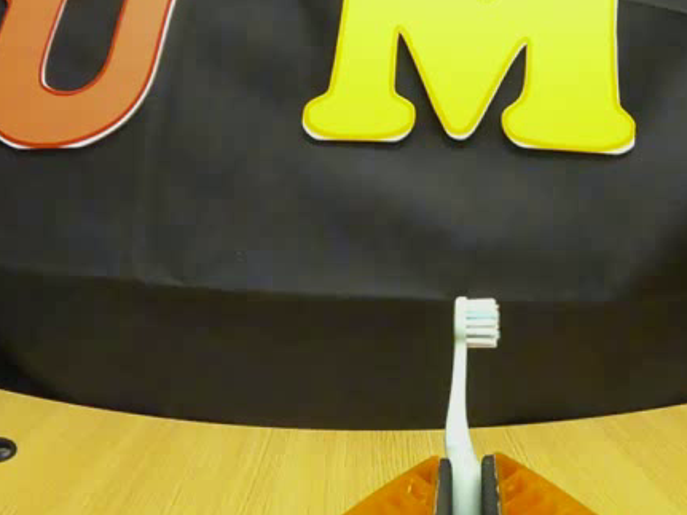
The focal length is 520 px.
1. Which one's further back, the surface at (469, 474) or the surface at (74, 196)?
The surface at (74, 196)
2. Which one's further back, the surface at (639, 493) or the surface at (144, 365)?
The surface at (144, 365)
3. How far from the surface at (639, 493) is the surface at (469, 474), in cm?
~33 centimeters
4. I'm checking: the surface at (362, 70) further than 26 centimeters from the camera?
Yep
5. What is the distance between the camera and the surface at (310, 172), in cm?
~46 centimeters
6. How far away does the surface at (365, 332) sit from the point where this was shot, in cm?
~47 centimeters
